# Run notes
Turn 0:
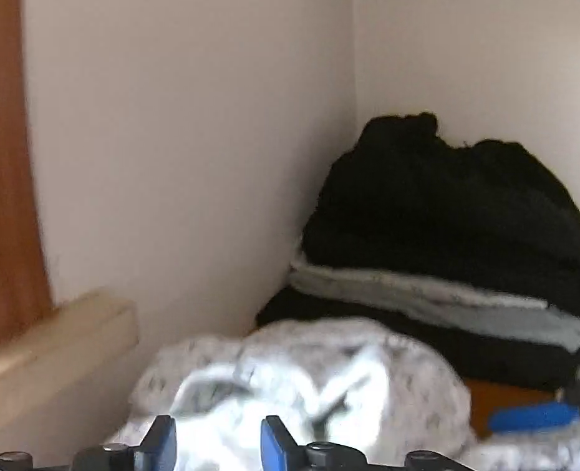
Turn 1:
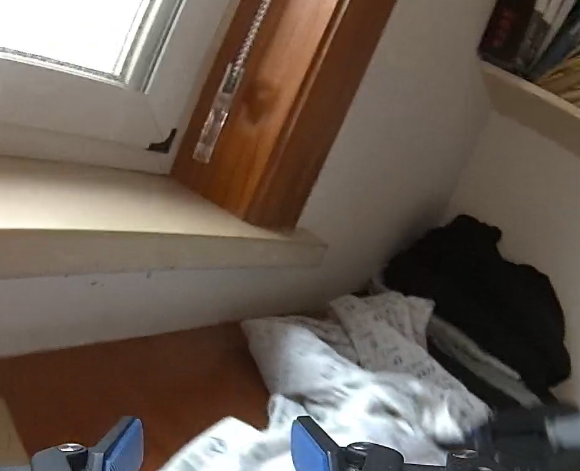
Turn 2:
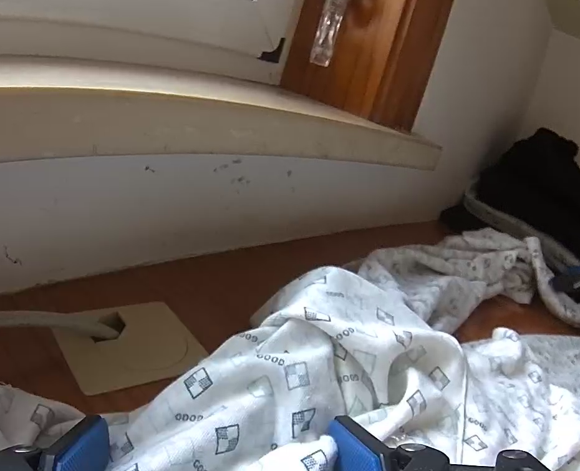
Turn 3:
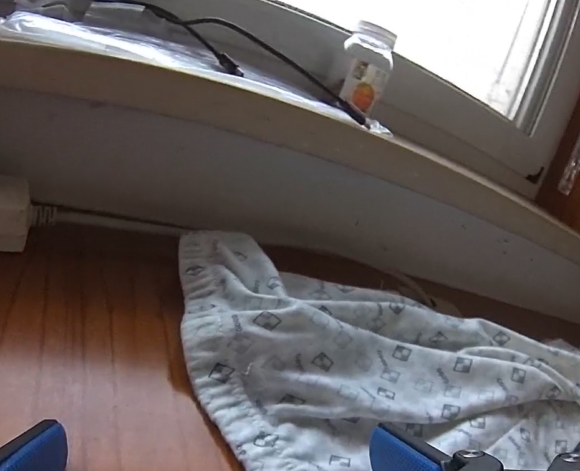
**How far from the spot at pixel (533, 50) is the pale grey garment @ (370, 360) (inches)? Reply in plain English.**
They're about 20.8 inches apart.

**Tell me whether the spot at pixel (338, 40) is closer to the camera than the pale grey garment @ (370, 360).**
nope

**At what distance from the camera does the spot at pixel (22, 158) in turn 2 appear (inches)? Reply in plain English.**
It's roughly 5.9 inches from the lens.

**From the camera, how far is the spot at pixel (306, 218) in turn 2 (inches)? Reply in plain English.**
The depth is 16.1 inches.

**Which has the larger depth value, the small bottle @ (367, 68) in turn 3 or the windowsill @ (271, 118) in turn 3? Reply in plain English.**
The small bottle is further away.

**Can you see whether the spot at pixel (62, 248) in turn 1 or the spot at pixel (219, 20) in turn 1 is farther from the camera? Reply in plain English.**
Looks like the spot at pixel (219, 20) in turn 1.

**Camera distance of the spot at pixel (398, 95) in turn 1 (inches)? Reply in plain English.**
The camera is 21.5 inches from the spot at pixel (398, 95) in turn 1.

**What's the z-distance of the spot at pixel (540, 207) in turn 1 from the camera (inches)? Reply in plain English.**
Its depth is about 34.8 inches.

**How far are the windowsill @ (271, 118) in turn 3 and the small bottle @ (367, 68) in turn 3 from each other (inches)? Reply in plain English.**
Roughly 5.9 inches.

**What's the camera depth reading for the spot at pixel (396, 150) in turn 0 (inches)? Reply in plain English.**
It's about 20.8 inches away.

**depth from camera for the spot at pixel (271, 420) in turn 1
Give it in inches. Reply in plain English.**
About 13.7 inches.

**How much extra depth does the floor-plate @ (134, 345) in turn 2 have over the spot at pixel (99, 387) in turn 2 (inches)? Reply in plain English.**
The floor-plate @ (134, 345) in turn 2 is farther by 1.3 inches.

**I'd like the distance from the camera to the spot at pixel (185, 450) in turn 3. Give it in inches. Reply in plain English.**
Its depth is about 6.5 inches.

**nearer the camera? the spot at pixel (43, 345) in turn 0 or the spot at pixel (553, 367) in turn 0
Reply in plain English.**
The nearer one is the spot at pixel (43, 345) in turn 0.

